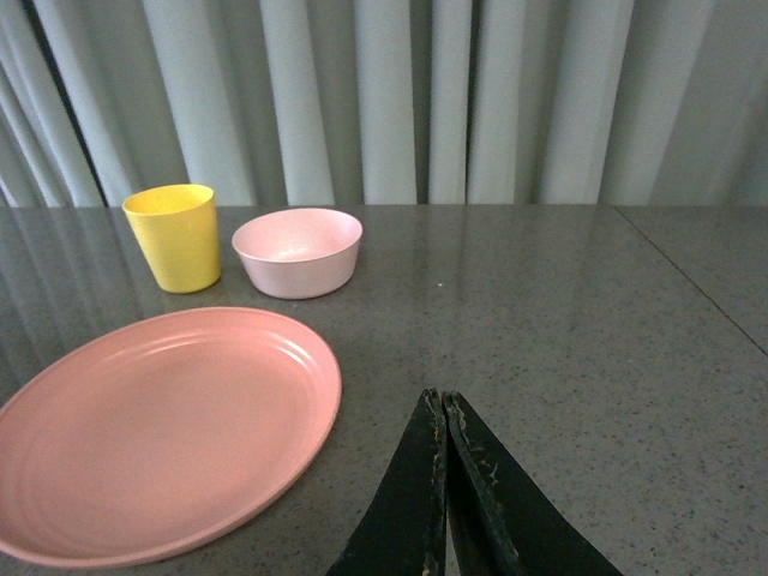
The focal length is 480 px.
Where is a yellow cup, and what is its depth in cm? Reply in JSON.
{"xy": [172, 219], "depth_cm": 39.8}
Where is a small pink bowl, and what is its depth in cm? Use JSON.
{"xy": [316, 237], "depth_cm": 51.3}
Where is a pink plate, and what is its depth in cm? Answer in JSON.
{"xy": [163, 432], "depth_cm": 29.6}
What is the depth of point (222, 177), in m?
0.633
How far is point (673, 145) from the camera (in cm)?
62.0
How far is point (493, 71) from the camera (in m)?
0.554
